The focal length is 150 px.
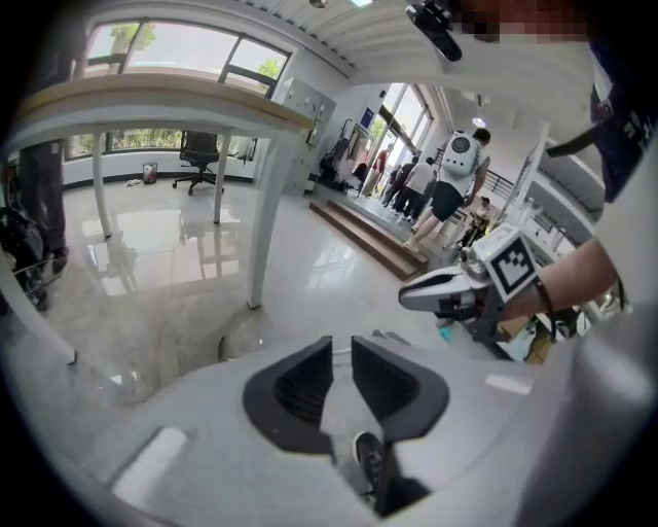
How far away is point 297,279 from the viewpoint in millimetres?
929

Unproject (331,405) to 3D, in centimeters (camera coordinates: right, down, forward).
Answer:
(-1.1, 51.3, 43.5)

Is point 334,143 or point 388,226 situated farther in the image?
point 334,143

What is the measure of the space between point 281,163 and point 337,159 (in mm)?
3069

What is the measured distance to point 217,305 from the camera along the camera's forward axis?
0.577 m

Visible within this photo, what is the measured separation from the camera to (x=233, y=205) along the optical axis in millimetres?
1436

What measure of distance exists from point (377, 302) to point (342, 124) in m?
3.488

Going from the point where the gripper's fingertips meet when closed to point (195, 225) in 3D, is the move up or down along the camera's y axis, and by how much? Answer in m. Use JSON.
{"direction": "up", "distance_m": 0.324}

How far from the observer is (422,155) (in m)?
4.748

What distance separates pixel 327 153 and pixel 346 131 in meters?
0.611

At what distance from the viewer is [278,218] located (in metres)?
1.555

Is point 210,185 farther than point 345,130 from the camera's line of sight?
No

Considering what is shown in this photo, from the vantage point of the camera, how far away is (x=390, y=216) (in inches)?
109.22

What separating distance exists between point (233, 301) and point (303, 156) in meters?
2.581

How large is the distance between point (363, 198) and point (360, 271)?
2947mm

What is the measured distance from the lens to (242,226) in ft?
3.823

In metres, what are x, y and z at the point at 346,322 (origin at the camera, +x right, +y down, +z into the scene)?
(0.067, 0.328, 0.795)

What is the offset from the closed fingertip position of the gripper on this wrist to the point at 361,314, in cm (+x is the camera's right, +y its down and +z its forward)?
(15.1, 26.1, 77.4)

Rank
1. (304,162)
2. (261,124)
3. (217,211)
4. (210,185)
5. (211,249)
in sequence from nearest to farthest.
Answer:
(261,124), (211,249), (217,211), (210,185), (304,162)

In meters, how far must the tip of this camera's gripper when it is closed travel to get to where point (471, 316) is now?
0.185

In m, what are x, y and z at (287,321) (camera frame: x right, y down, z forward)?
(-0.216, 0.276, 0.667)

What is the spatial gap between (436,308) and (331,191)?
299.2 centimetres

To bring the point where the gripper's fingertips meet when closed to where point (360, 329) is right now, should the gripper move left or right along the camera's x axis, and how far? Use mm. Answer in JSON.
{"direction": "right", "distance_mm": 130}

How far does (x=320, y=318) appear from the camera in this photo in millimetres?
756

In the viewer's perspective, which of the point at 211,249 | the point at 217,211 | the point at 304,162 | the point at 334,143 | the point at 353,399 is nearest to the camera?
the point at 353,399

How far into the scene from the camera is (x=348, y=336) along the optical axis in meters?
0.723
